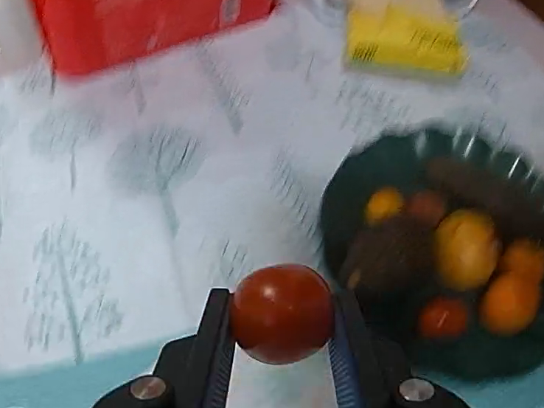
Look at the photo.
Out of the yellow tissue pack at (396, 37) and the small red tomato at (282, 310), the wider one in real life is the yellow tissue pack.
toward the small red tomato at (282, 310), the camera-relative depth direction for the yellow tissue pack at (396, 37): closer
From the camera's view, relative to the small red tomato at (282, 310), the yellow tissue pack at (396, 37) is on the right.
Since the green dish at (393, 160) won't move, the small red tomato at (282, 310) must go to the right in the image to meet it.
